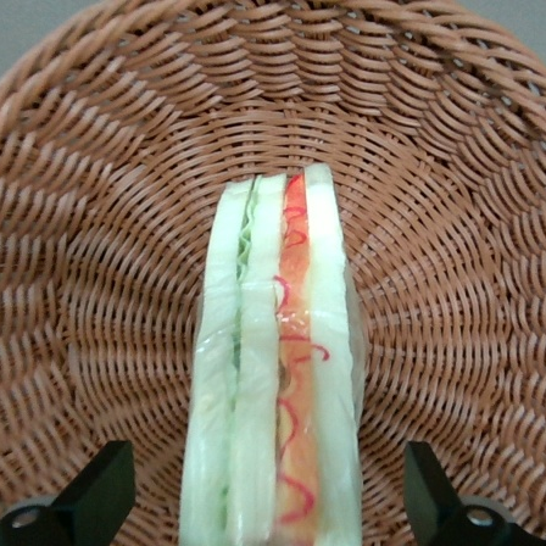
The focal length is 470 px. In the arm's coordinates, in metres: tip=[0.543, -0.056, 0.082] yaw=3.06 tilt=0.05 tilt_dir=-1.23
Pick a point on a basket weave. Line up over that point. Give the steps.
Basket weave: pixel (500, 280)
Going straight down, the gripper lands at: (272, 450)
Gap right in the image: about 0.101 m
Gap up in the image: about 0.052 m
Image right, in the arm's axes = (cos(yaw), sin(yaw)) = (cos(3.06), sin(3.06)) = (-0.997, 0.082)
Image up, in the arm's axes = (-sin(yaw), cos(yaw)) = (-0.082, -0.997)
Move = gap right * image right + gap up * image up = 0.101 * (-0.997, 0.082) + 0.052 * (-0.082, -0.997) = (-0.105, -0.044) m
New position = tip + move = (0.543, -0.056) + (-0.105, -0.044) = (0.438, -0.100) m
Distance to move = sqrt((-0.105)^2 + (-0.044)^2) = 0.114 m
Already lined up (within 0.02 m)? 0.114 >= 0.02, so no
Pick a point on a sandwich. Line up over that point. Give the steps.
Sandwich: pixel (274, 404)
Going straight down, the gripper lands at: (272, 450)
Gap right in the image: about 0.003 m
Gap up in the image: about 0.025 m
Image right, in the arm's axes = (cos(yaw), sin(yaw)) = (cos(3.06), sin(3.06)) = (-0.997, 0.082)
Image up, in the arm's axes = (-sin(yaw), cos(yaw)) = (-0.082, -0.997)
Move = gap right * image right + gap up * image up = 0.003 * (-0.997, 0.082) + 0.025 * (-0.082, -0.997) = (-0.005, -0.025) m
New position = tip + move = (0.543, -0.056) + (-0.005, -0.025) = (0.538, -0.081) m
Distance to move = sqrt((-0.005)^2 + (-0.025)^2) = 0.025 m
Already lined up (within 0.02 m)? 0.025 >= 0.02, so no
